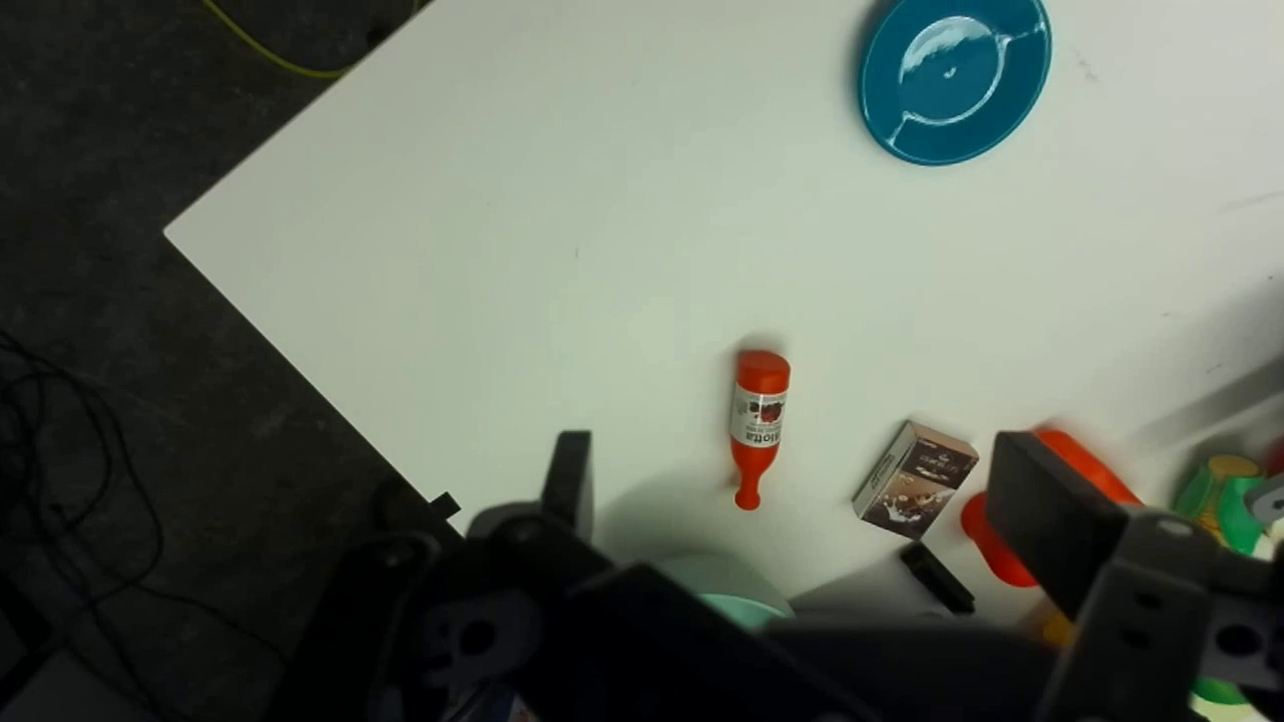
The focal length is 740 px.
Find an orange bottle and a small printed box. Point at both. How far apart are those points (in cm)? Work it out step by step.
Orange bottle: at (759, 364), depth: about 46.3 cm
Small printed box: at (911, 484), depth: about 49.7 cm
Difference across the image: about 13.5 cm
Depth difference = 49.7 - 46.3 = 3.4 cm
Straight-line distance = sqrt(difference across the image^2 + depth difference^2) = sqrt(13.5^2 + 3.4^2) = 13.9 cm
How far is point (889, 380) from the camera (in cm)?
48.4
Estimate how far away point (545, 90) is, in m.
0.405
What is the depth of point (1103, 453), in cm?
50.8
